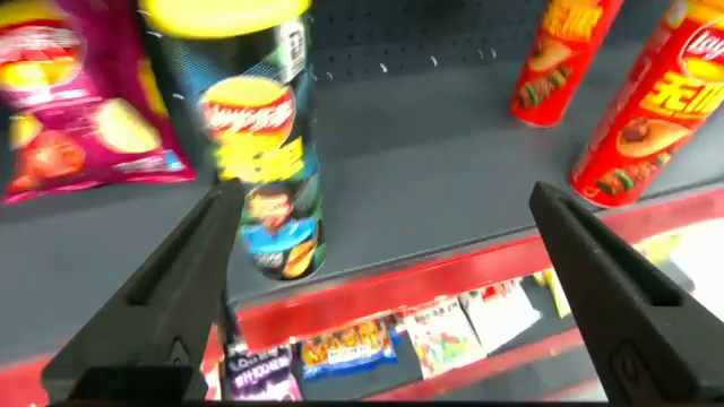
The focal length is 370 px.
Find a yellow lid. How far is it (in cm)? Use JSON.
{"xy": [187, 18], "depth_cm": 14.5}
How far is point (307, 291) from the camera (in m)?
0.287
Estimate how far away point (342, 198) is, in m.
0.355
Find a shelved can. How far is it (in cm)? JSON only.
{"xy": [670, 96], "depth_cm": 28.2}
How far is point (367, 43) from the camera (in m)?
0.480
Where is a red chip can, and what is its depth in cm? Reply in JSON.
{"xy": [577, 22], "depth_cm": 35.3}
